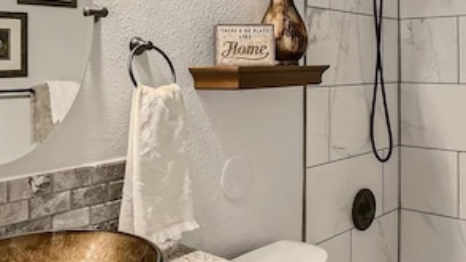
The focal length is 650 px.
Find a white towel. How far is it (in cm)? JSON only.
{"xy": [157, 167], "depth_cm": 154.7}
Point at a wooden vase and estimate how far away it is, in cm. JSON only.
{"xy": [284, 16], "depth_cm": 184.6}
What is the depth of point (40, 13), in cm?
143.7
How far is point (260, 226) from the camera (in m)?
1.98
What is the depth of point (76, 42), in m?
1.49
